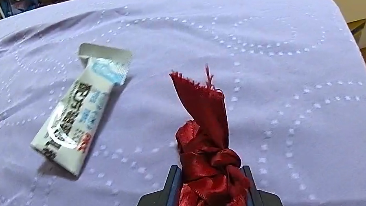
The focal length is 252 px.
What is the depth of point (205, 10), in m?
0.239
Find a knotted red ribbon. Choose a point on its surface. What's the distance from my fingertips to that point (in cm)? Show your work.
Where the fingertips would meet: pixel (213, 181), depth ≈ 12.9 cm
Knotted red ribbon: pixel (210, 167), depth ≈ 11.1 cm
Forward = object depth - fingertip depth = 11.1 - 12.9 = -1.8 cm
Right of the fingertips ≈ -0.1 cm
Down from the fingertips ≈ -1.2 cm
Distance = √(forward² + right² + down²) = √((-1.8)² + (-0.1)² + (-1.2)²) = 2.2 cm
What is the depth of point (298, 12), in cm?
22.4
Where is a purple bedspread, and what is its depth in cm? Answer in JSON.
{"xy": [170, 45], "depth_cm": 20.6}
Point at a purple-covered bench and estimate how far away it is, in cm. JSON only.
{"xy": [292, 78], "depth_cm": 16.8}
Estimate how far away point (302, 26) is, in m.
0.208
